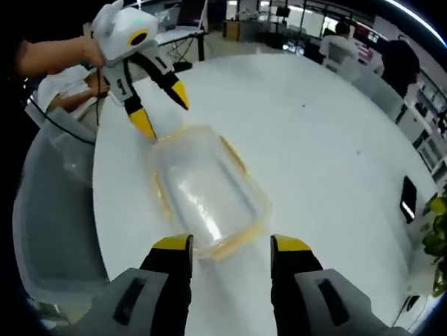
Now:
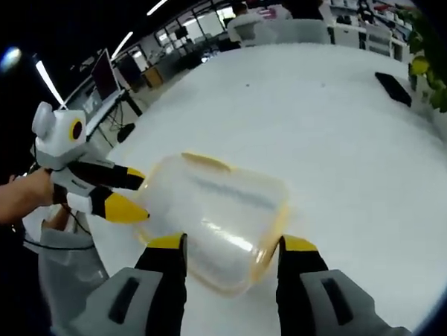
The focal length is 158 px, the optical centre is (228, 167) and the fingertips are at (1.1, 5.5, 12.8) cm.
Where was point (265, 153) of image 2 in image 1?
[277, 173]
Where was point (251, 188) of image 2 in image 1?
[251, 192]
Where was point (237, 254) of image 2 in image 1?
[206, 236]
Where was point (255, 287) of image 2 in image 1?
[210, 259]
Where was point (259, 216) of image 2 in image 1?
[240, 218]
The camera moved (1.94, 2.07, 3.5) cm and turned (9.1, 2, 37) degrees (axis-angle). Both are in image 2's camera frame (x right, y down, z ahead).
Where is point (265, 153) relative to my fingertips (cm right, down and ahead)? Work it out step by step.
Same point in image 1: (277, 173)
Lens distortion: small
Without the rotation = (277, 173) rotated by (-9.1, -2, -37) degrees = (273, 167)
Parallax in y = 167 - 153 = 14 px
Pixels from centre = 167 - 167 = 0 px
Depth = (focal length * move down - pixels from centre * move ahead) / parallax = (158 * 2.07 - 0 * 3.5) / 14 = (327.06 - 0) / 14 = 327.06 / 14 = 23.4 cm
Right of the camera = (x - centre x) * depth / focal length = (265 - 228) * 23.4 / 158 = 5.5 cm
Down from the camera = (y - centre y) * depth / focal length = (153 - 167) * 23.4 / 158 = -2.1 cm
From the fingertips = (right, down, depth) - fingertips = (5.5, -2.1, 23.4) - (1.1, 5.5, 12.8) = (4.4, -7.6, 10.6) cm
Is that point where the fingertips would close? no
